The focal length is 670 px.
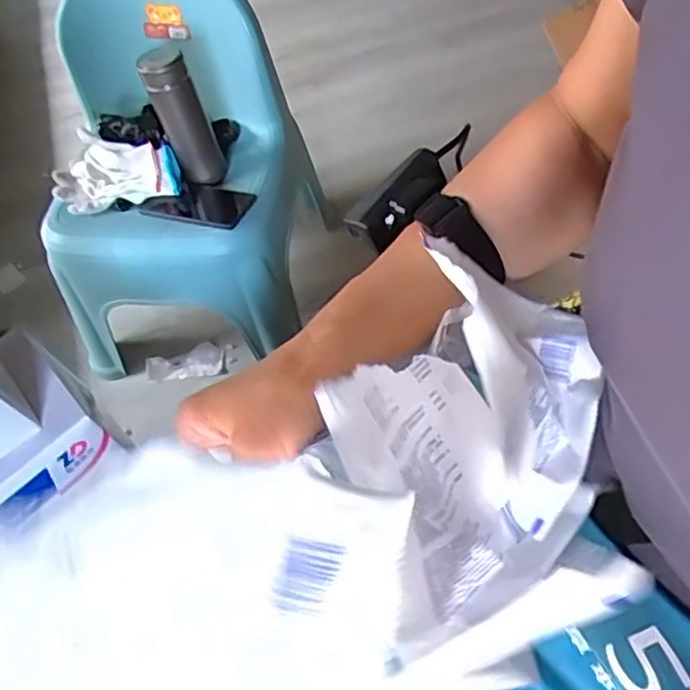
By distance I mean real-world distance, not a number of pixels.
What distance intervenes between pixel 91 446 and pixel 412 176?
0.491 m

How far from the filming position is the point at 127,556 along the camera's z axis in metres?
0.217

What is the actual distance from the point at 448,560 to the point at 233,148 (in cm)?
82.5

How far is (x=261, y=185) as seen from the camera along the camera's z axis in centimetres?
92.6

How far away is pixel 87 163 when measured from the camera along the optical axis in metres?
0.931

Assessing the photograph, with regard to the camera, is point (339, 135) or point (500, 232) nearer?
point (500, 232)

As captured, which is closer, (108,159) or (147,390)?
(108,159)

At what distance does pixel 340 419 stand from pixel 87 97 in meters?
0.966

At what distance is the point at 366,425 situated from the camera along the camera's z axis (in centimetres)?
26.2

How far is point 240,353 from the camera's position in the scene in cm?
115.1

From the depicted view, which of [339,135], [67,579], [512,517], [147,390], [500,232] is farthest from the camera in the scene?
[339,135]

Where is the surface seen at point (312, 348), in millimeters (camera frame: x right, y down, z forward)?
(-17, 1, 363)

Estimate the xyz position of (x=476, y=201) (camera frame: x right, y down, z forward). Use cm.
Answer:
(7.5, -8.1, 37.3)

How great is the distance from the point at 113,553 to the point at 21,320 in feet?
3.712

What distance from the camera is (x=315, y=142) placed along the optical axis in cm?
140.3

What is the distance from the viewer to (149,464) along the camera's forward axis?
22.1 centimetres

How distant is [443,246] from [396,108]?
1.213 meters

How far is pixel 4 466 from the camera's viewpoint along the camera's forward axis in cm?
70.3

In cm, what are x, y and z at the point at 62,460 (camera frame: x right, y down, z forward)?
(-28.8, 11.7, 71.3)

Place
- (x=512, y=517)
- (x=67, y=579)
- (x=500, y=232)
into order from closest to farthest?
(x=67, y=579)
(x=512, y=517)
(x=500, y=232)

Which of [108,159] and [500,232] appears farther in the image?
[108,159]

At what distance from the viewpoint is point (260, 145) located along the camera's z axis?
999 mm

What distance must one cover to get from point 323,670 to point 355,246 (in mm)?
1049
